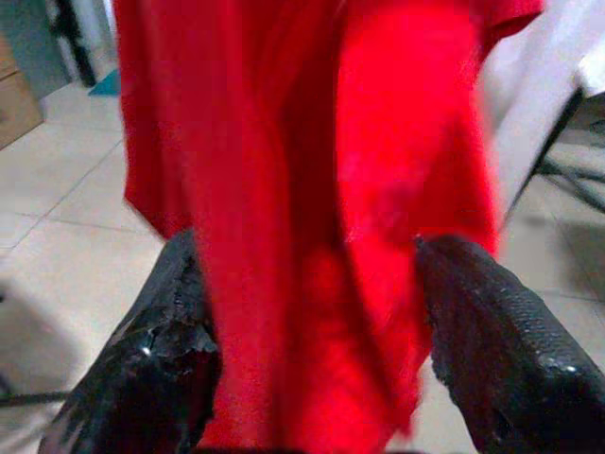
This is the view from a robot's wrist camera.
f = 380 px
Input: i need the depth for the surface at column 409, row 240
(Unit: centimetres)
Output: About 10.0 cm
Input: What's the camera depth reading for the surface at column 145, row 297 (centimetres)?
Output: About 6.7 cm
Input: Distance of the surface at column 492, row 339 from camera < 10 cm?
Output: Yes
Input: From the camera, how far is the surface at column 181, row 376 (centimetres)?
Output: About 6.3 cm
